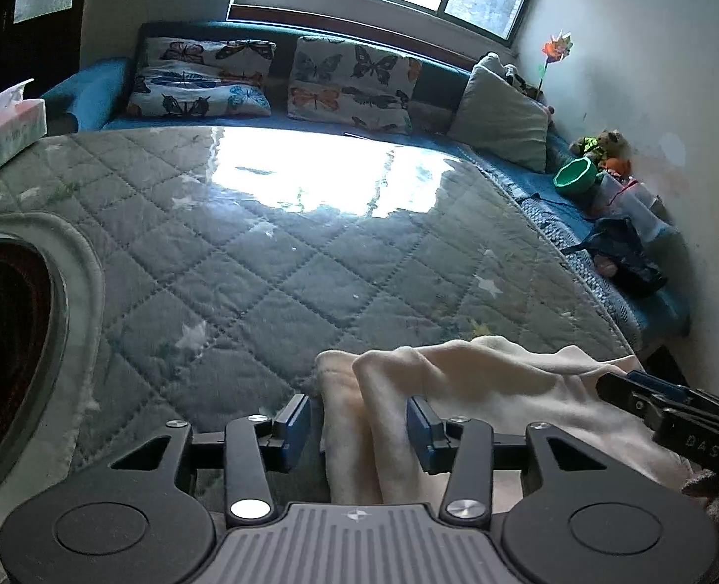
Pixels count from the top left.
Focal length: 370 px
nearer the camera? the spot at pixel (153,164) or the spot at pixel (386,16)
Reply in plain English. Between the spot at pixel (386,16) and the spot at pixel (153,164), the nearer to the camera turns out to be the spot at pixel (153,164).
The spot at pixel (153,409) and the spot at pixel (407,282): which of them is farther from the lens? Reply in plain English. Of the spot at pixel (153,409) and the spot at pixel (407,282), the more remote from the camera is the spot at pixel (407,282).
What's nearer the camera in this picture, the spot at pixel (567,136) or the spot at pixel (288,338)? Reply in plain English. Of the spot at pixel (567,136) and the spot at pixel (288,338), the camera is closer to the spot at pixel (288,338).
